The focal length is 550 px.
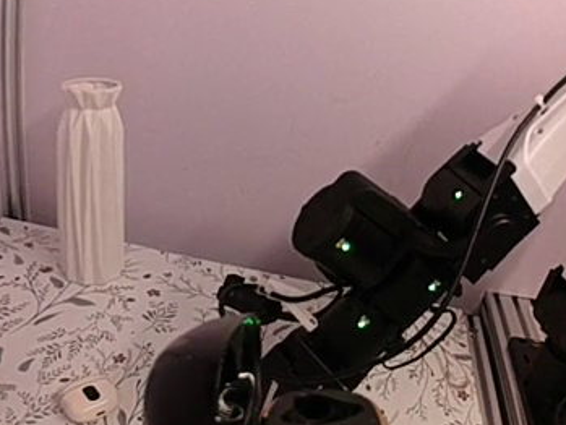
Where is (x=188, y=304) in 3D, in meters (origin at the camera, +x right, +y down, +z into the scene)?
(-0.112, 0.108, 0.645)

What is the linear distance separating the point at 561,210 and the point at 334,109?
1.112 ft

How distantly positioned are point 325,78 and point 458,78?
16.4 centimetres

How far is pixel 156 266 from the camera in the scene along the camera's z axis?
71.1 cm

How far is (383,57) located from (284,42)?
0.123 meters

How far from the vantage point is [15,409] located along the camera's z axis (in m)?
0.450

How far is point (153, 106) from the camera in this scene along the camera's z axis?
729mm

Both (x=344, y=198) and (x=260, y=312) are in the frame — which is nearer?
(x=344, y=198)

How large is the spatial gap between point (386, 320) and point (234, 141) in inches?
15.46

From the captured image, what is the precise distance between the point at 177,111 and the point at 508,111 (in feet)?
1.405

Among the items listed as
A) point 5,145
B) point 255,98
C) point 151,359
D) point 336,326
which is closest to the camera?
point 336,326

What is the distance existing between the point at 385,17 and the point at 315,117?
0.507 feet

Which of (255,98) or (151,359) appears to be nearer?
(151,359)

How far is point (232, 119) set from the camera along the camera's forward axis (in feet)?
2.350

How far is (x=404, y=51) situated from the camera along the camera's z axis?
642 mm

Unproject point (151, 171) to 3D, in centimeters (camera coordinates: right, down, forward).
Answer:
(-18.5, -5.9, 76.6)

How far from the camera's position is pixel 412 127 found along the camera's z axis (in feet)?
2.220

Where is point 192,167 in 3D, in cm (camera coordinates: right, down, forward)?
(-12.5, -6.1, 75.3)

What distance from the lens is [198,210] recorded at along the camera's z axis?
775mm

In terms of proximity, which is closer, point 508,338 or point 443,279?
point 443,279

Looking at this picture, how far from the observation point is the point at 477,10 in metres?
0.607

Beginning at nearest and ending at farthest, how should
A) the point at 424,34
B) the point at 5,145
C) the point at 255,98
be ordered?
the point at 424,34
the point at 255,98
the point at 5,145

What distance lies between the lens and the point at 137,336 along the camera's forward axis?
0.577 m
